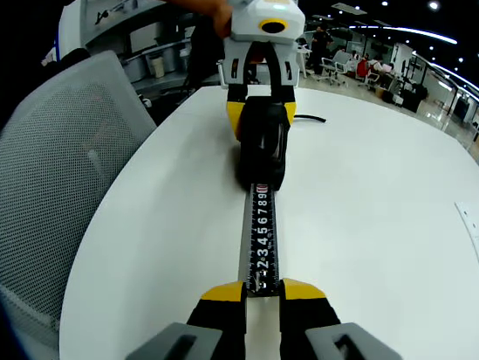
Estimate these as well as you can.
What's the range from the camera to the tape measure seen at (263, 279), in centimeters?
It's roughly 12.0 cm from the lens.
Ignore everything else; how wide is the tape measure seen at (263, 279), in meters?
Something like 0.022 m.
